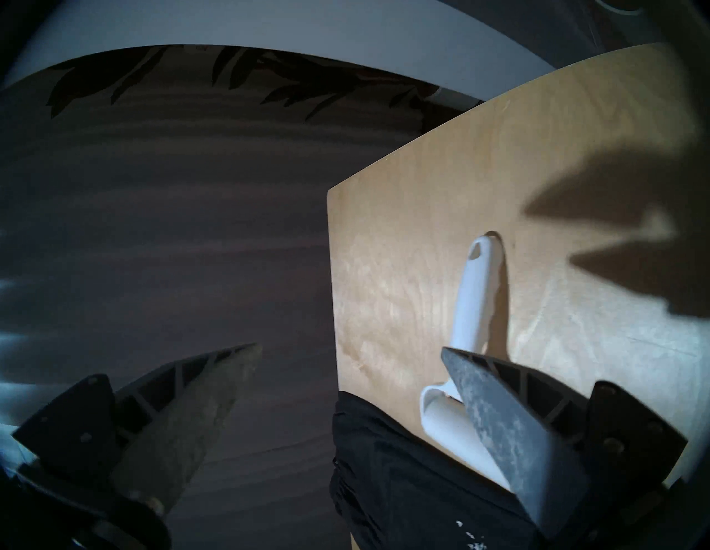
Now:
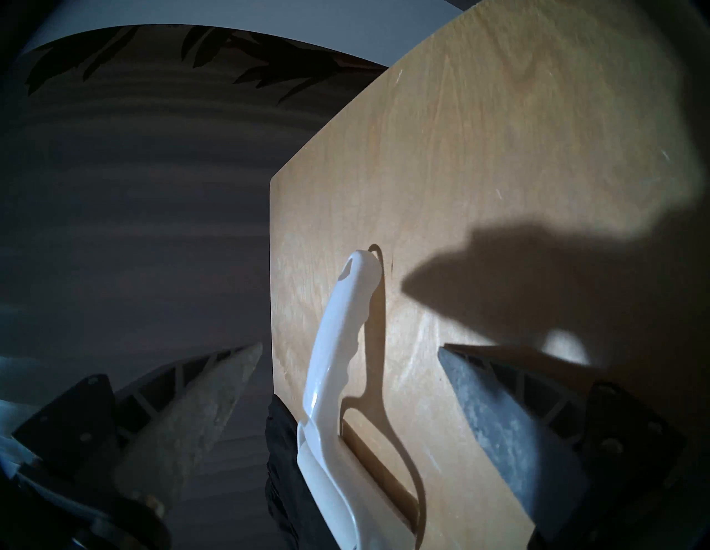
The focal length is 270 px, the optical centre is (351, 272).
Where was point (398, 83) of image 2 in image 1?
[506, 109]
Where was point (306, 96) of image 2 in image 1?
[329, 111]
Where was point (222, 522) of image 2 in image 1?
[268, 533]
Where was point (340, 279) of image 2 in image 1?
[470, 259]
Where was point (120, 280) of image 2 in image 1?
[164, 298]
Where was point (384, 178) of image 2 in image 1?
[499, 179]
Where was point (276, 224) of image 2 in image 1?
[341, 230]
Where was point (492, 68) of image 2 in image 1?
[590, 110]
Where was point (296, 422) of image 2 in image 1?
[379, 409]
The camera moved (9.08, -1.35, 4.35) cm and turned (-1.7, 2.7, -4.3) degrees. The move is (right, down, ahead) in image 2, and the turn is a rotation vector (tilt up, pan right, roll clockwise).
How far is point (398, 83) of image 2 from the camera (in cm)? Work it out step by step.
Match in image 1: (506, 109)
Lens distortion: too large to triangulate
Depth ≈ 14.0 cm
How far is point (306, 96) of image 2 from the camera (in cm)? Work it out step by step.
Match in image 1: (329, 111)
Lens distortion: too large to triangulate
Depth ≈ 102.4 cm
